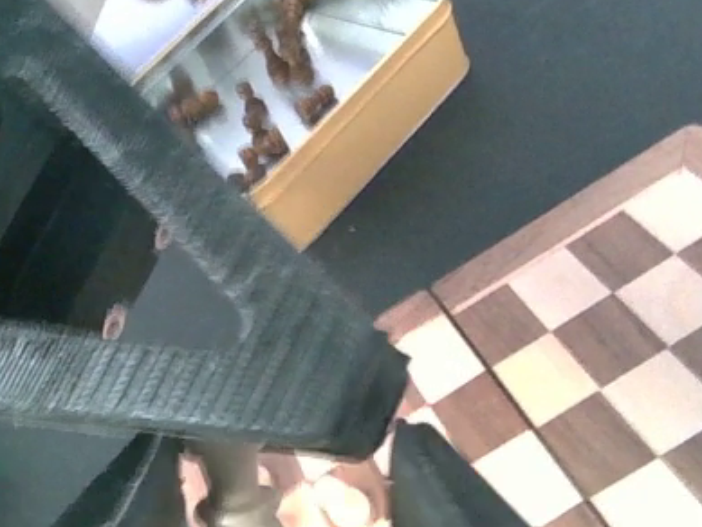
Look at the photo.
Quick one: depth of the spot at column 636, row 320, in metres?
0.291 metres
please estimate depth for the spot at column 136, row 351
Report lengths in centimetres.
8.4 centimetres
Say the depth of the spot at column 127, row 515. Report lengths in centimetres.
7.1 centimetres
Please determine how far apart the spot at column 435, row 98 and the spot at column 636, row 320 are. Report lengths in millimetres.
194 millimetres
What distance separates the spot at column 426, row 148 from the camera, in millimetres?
419 millimetres
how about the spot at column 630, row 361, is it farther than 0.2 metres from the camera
yes
